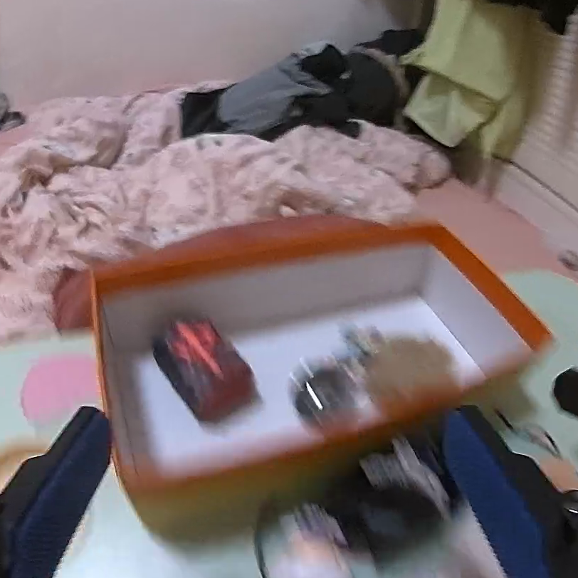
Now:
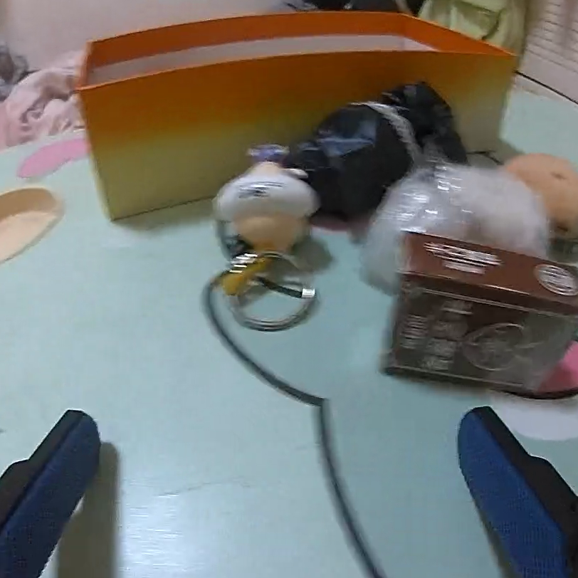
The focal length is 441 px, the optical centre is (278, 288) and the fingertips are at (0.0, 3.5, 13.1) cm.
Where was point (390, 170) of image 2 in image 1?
[416, 525]
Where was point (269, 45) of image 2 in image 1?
[294, 277]
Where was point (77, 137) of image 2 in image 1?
[82, 356]
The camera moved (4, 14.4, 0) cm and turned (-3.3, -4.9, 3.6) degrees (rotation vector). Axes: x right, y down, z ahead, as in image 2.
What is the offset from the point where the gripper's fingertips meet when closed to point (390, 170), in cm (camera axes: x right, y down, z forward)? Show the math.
Same point in image 1: (416, 525)
Lens distortion: too large to triangulate
Depth by eye: about 16.4 cm
Right of the camera: about 4.4 cm
Down from the camera: about -4.6 cm
From the fingertips = (right, down, depth) - fingertips = (4.4, -4.6, 16.4) - (0.0, 3.5, 13.1) = (4.4, -8.1, 3.3) cm
Would closing now pinch that exact spot? no
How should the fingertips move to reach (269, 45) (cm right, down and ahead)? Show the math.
Same point in image 1: (294, 277)
Lens distortion: too large to triangulate
Depth by eye: about 27.7 cm
Right of the camera: about -0.6 cm
Down from the camera: about -17.1 cm
From the fingertips = (right, down, depth) - fingertips = (-0.6, -17.1, 27.7) - (0.0, 3.5, 13.1) = (-0.6, -20.6, 14.6) cm
Would closing now pinch that exact spot? no
